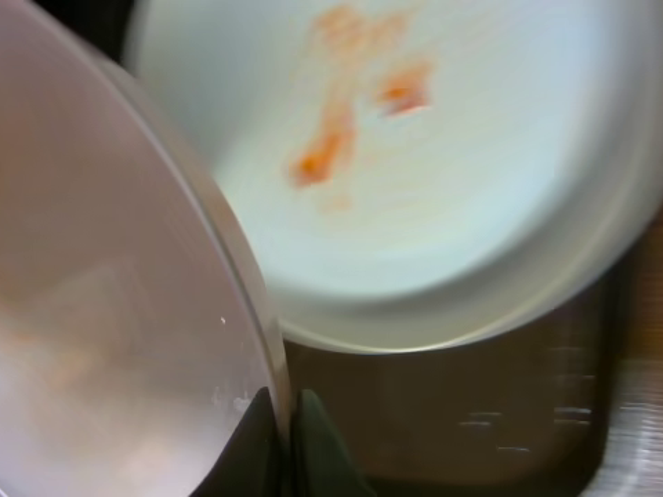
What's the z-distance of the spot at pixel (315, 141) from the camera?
18.1cm
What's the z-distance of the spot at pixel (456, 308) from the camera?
17.6cm
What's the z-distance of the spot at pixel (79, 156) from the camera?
9.8cm
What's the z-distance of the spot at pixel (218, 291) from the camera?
10.1cm
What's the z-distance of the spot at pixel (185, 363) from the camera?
10.9cm
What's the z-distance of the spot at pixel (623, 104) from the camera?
17.0cm
